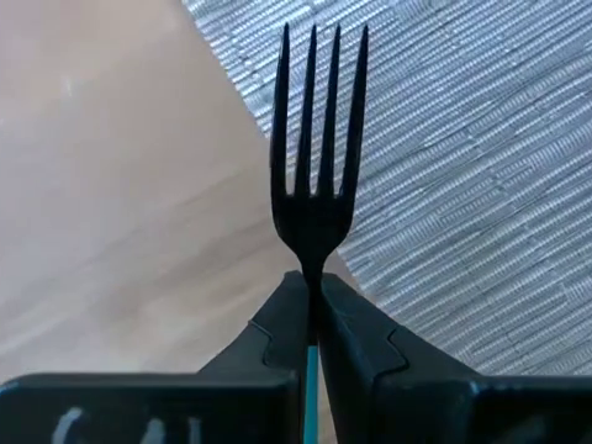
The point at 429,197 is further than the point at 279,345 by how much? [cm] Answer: About 5.9 centimeters further away.
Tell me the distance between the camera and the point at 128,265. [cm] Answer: Looks like 12.1 centimeters.
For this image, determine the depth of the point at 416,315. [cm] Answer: It's roughly 12.6 centimeters from the lens.
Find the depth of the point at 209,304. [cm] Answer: The point at 209,304 sits about 12.3 centimeters away.
